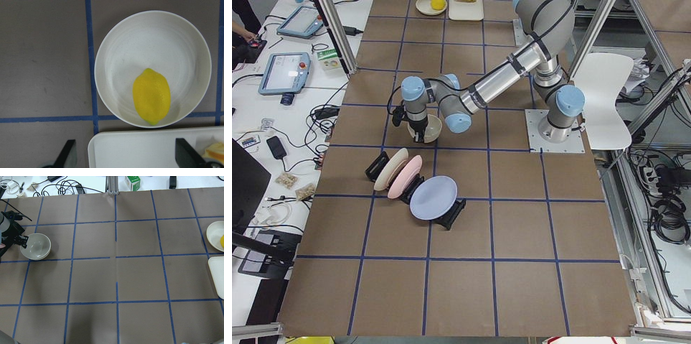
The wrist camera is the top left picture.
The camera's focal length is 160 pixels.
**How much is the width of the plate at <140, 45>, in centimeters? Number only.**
19.6

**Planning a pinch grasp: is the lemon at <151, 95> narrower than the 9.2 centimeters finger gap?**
yes

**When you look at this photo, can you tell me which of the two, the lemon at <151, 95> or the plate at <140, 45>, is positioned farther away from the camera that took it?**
plate

